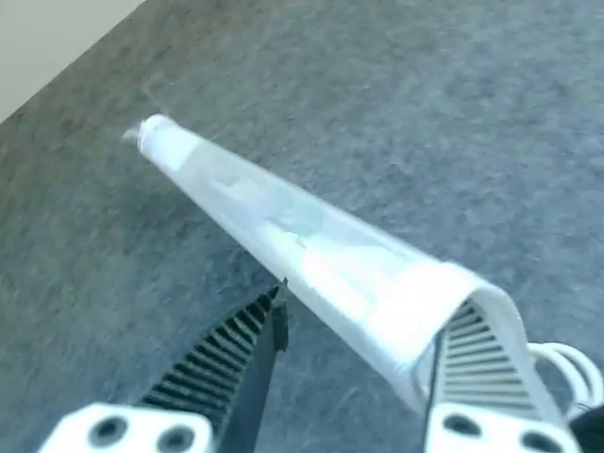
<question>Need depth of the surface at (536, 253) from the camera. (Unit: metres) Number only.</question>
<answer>0.27</answer>
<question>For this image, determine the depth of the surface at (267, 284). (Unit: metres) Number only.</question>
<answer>0.31</answer>
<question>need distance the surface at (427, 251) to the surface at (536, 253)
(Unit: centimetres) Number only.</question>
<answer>7</answer>
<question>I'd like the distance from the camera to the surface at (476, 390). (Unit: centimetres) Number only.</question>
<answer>8</answer>
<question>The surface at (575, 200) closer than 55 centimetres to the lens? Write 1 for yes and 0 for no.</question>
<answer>1</answer>
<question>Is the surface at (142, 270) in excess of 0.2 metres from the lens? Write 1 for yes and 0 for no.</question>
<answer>1</answer>
